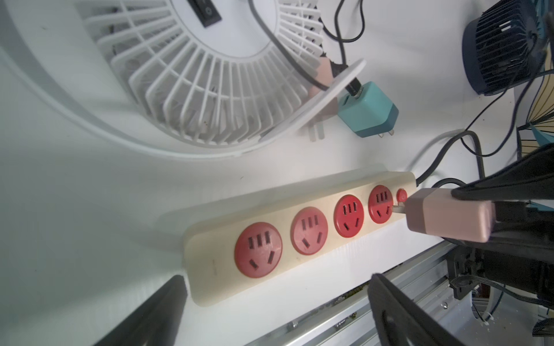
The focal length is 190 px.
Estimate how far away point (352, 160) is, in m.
0.224
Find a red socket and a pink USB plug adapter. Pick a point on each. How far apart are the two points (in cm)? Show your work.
Red socket: pixel (380, 203), depth ~ 19.9 cm
Pink USB plug adapter: pixel (444, 218), depth ~ 13.8 cm
Offset across the image ~ 1.3 cm
Depth offset = 19.9 - 13.8 = 6.1 cm
Straight-line distance = sqrt(offset across the image**2 + depth offset**2) = sqrt(1.3**2 + 6.1**2) = 6.2 cm
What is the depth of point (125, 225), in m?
0.131
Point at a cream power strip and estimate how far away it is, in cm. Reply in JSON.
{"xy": [210, 248], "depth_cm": 12.8}
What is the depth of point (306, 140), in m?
0.196
